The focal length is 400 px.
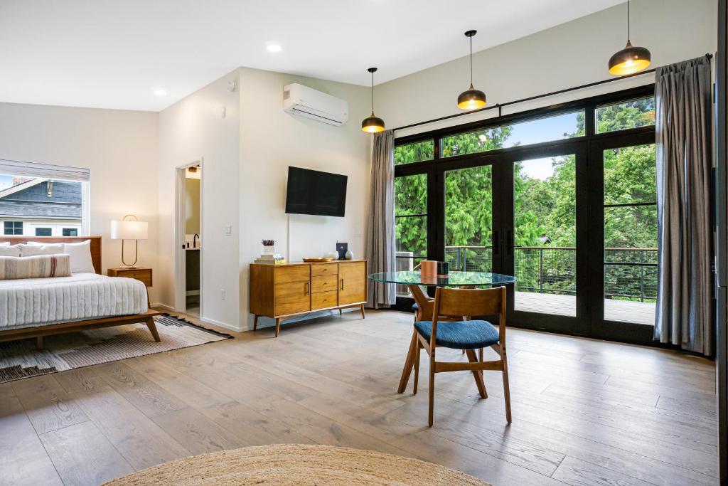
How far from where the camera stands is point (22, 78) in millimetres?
4355

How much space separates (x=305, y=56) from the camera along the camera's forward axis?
4352 mm

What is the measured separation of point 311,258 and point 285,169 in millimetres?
1117

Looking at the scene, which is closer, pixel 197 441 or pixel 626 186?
pixel 197 441

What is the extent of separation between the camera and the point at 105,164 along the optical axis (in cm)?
561

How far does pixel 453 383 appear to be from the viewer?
280cm

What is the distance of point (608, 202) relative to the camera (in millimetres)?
3910

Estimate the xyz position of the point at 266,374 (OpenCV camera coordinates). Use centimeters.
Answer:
(-73, 98, 297)

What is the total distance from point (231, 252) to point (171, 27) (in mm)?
2247

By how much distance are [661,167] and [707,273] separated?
37.9 inches

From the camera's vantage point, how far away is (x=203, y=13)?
11.0 ft

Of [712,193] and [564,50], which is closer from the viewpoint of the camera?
[712,193]

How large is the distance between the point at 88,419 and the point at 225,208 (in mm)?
2733

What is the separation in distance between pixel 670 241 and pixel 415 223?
2.82 metres

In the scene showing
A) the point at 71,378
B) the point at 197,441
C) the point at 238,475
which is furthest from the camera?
the point at 71,378

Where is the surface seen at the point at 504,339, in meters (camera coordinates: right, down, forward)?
(0.80, 0.55, 2.29)

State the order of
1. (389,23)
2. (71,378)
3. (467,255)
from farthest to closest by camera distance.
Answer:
1. (467,255)
2. (389,23)
3. (71,378)

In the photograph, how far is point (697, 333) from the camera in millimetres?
3324

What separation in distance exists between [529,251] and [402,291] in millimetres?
1899

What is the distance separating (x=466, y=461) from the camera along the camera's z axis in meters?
1.80

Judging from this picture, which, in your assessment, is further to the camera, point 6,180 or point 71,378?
point 6,180

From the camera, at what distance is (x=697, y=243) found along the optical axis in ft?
11.0

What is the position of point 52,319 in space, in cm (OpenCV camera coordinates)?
(-268, 65, 343)
